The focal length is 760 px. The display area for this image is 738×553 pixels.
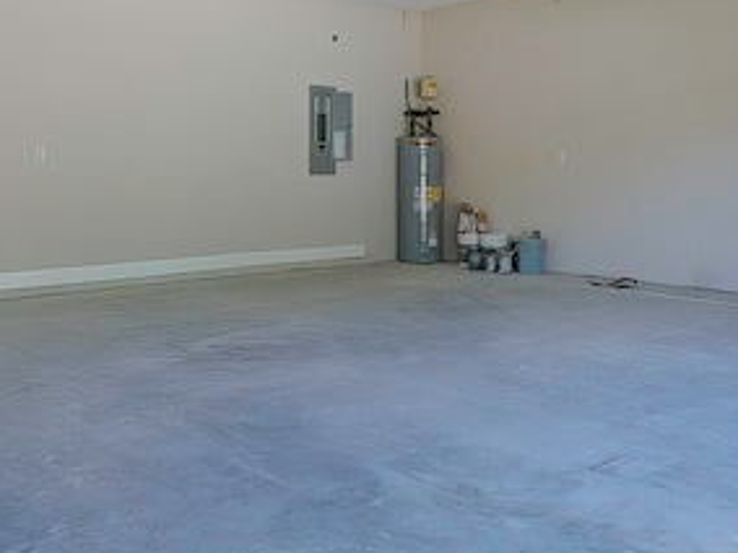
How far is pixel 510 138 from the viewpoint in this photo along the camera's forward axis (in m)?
9.00

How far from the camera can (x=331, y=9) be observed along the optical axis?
8.77 m

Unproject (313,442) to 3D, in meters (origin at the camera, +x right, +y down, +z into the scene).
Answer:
(-0.24, 0.66, 3.22)

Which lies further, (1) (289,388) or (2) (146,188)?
(2) (146,188)

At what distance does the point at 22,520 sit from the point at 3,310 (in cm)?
391

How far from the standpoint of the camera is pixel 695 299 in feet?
22.8

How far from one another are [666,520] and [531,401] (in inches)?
49.3

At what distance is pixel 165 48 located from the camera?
7.36 meters

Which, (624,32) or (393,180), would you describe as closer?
(624,32)

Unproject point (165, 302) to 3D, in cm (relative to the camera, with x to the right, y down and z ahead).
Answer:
(-174, 20, 643)

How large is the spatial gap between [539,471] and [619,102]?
596 centimetres

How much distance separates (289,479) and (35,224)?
196 inches

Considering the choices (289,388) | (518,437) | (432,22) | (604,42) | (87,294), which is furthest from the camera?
(432,22)

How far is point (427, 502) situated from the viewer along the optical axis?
8.83 feet

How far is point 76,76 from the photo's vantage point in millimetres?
6828

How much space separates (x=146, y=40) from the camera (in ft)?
23.7

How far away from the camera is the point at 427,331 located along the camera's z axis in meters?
5.49

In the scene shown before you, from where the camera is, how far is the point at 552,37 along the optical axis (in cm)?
845

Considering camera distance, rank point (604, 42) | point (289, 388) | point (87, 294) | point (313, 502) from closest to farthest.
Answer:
point (313, 502) < point (289, 388) < point (87, 294) < point (604, 42)

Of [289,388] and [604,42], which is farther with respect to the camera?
[604,42]

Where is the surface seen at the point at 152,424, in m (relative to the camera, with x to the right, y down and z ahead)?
(-0.95, 0.63, 3.37)

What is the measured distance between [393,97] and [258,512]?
770cm

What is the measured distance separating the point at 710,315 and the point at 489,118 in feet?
12.7
